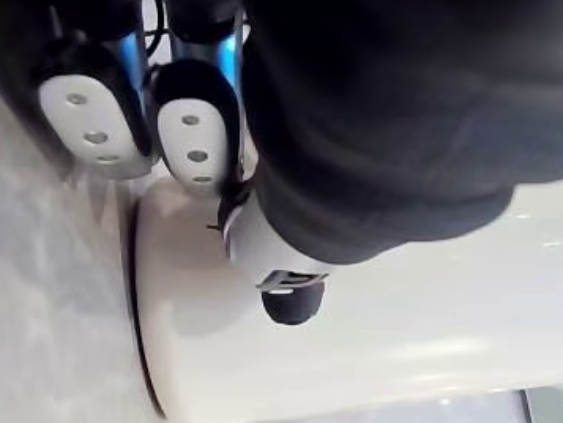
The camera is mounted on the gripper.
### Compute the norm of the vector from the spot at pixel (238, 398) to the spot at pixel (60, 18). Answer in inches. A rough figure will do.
4 inches

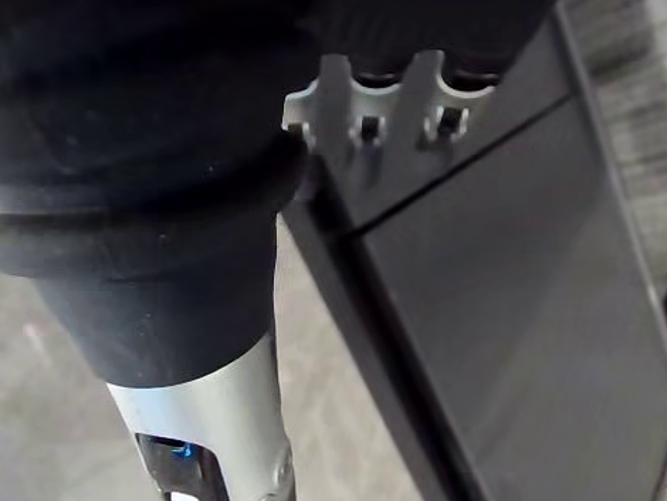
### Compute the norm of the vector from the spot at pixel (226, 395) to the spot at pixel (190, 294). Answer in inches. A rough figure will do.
1 inch

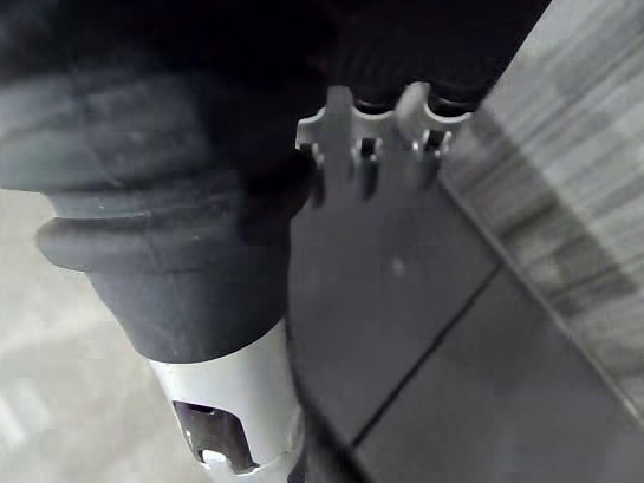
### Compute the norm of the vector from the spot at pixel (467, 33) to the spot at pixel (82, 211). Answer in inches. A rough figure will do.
3 inches

